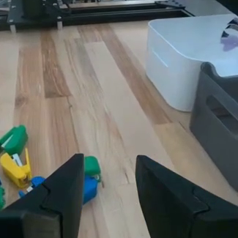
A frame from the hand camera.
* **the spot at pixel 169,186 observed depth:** 75 mm
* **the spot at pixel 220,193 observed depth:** 245 mm
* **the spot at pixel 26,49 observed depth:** 457 mm
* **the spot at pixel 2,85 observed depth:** 358 mm
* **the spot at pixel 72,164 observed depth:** 90 mm
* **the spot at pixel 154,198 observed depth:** 83 mm
